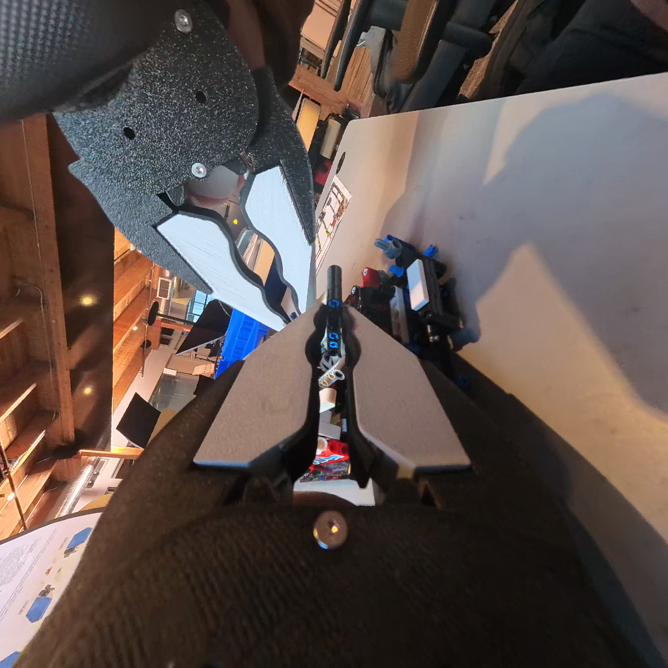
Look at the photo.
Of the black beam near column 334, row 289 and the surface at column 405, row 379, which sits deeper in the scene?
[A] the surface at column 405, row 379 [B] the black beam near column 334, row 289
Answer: B
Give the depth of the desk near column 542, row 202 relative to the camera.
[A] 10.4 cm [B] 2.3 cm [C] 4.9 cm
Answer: A
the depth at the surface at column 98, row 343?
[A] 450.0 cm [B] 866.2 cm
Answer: A
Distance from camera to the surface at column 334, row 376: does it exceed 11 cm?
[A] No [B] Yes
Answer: B
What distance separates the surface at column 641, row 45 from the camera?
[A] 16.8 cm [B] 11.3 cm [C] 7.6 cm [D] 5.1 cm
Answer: A
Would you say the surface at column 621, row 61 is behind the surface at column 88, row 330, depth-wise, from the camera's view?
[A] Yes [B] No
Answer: B
